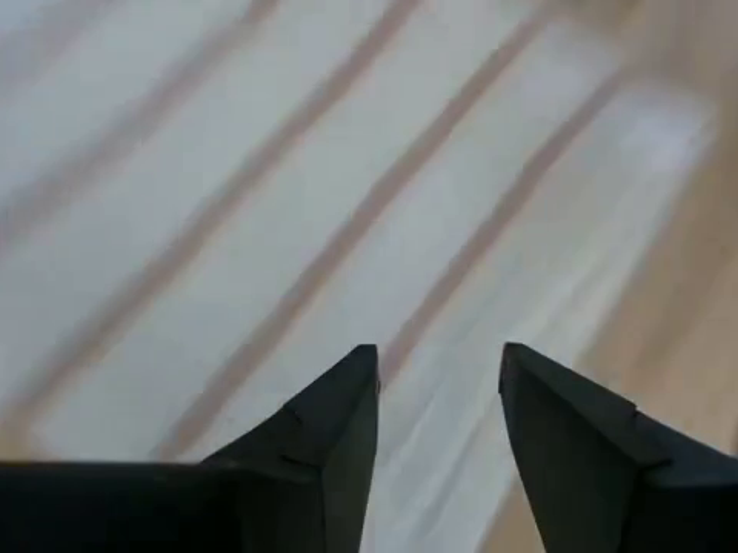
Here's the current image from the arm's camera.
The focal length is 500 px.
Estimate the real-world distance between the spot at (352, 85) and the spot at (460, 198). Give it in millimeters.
53 mm.

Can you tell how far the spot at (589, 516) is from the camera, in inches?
2.6 in.

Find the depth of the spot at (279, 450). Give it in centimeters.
6.1 cm.

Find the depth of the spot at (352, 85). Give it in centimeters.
16.9 cm.

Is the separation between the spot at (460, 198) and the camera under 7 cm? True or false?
False.

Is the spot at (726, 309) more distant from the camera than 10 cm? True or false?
True.

